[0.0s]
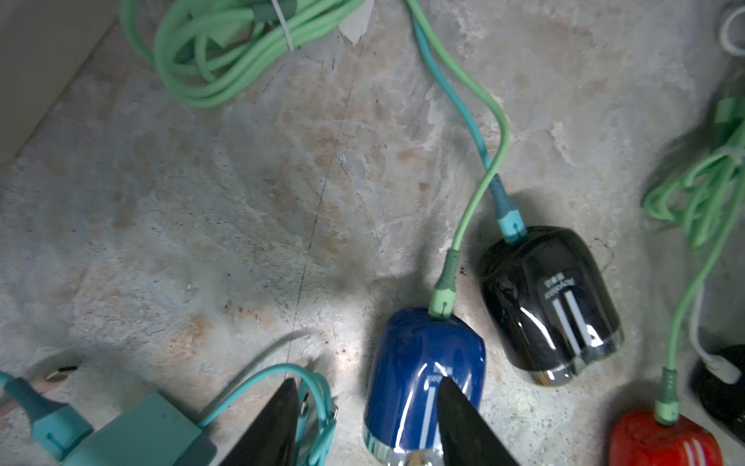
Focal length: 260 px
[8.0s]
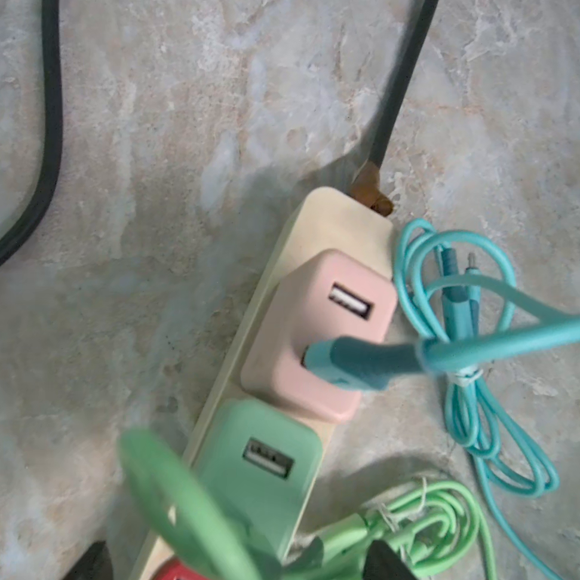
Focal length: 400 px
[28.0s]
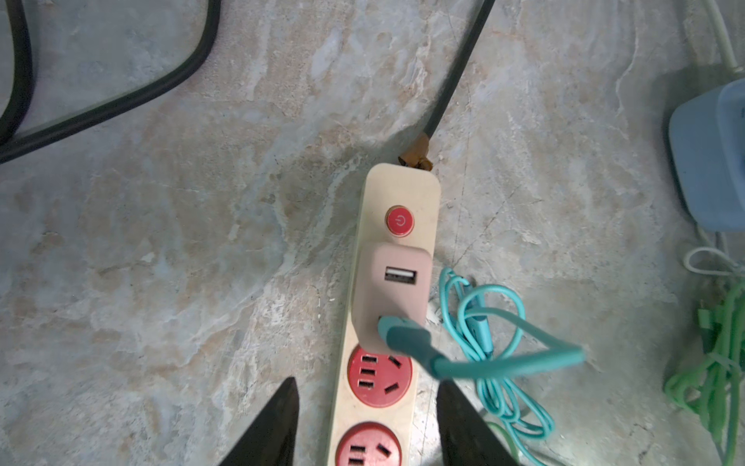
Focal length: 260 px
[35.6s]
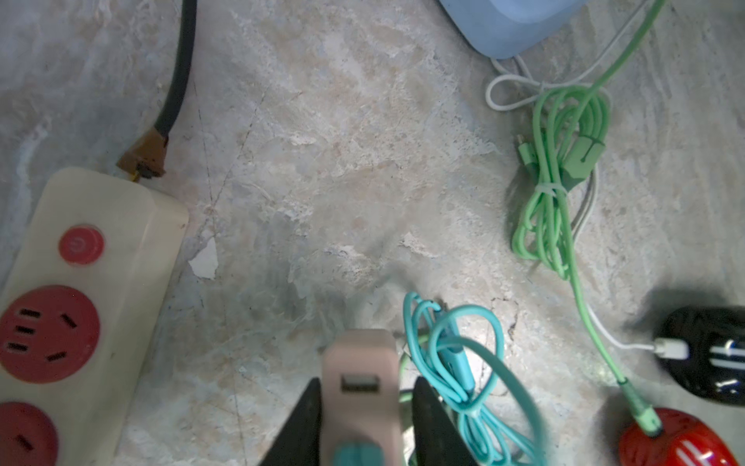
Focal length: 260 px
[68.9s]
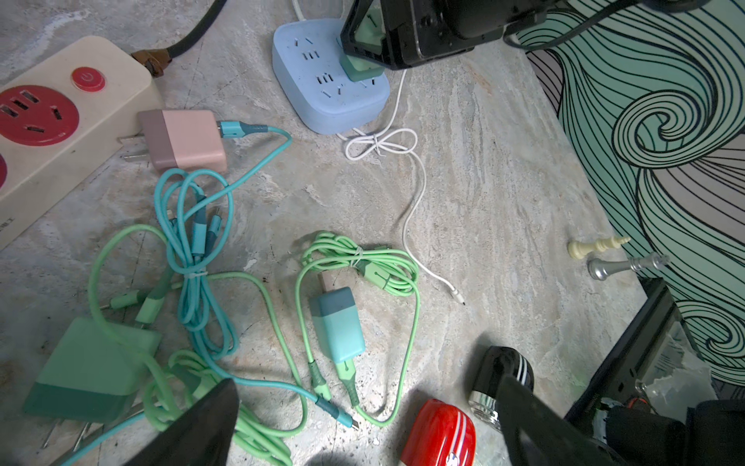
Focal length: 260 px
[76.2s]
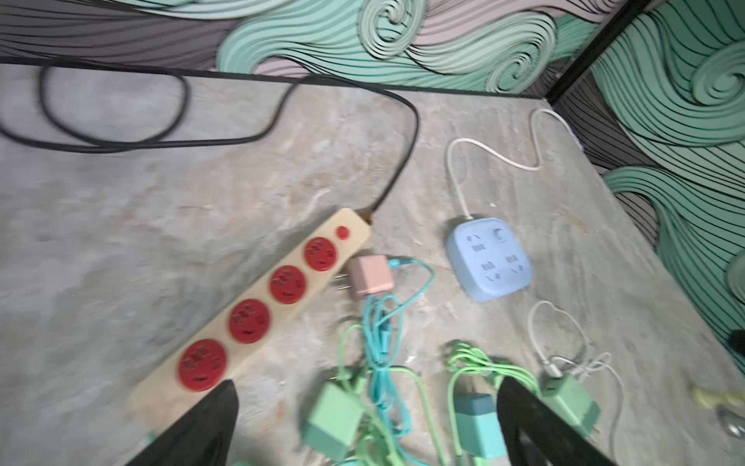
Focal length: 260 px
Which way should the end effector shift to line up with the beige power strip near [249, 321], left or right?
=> The beige power strip near [249, 321] lies to the gripper's left.
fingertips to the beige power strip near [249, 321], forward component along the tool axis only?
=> Looking down the gripper's axis, the fingertips are behind the beige power strip near [249, 321] by 11.5 cm.
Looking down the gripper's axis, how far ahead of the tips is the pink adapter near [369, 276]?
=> Ignoring sideways offset, the pink adapter near [369, 276] is ahead of the fingertips along the approach axis by 17.3 cm.
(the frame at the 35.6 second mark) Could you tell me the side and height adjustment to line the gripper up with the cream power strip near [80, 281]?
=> In the wrist camera view, aligning the jaws with the cream power strip near [80, 281] takes a move of 12.2 cm to the left and 2.2 cm up.
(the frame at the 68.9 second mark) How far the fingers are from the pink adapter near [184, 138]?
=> From the fingertips, the distance to the pink adapter near [184, 138] comes to 19.7 cm.
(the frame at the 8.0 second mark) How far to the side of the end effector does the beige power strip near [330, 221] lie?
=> The lateral move that lines the hand up with the beige power strip near [330, 221] is 3.8 cm to the right.
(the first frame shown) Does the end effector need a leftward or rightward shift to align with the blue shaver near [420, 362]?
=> Relative to my fingers, the blue shaver near [420, 362] is on my right.
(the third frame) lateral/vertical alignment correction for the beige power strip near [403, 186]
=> The horizontal and vertical correction to target the beige power strip near [403, 186] is 2.1 cm to the right and 4.5 cm up.
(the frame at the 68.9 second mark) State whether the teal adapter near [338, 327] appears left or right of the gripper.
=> For alignment with the teal adapter near [338, 327], the direction of travel is left.
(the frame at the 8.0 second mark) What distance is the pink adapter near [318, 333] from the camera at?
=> Measured from the camera, the pink adapter near [318, 333] is 12.3 cm away.
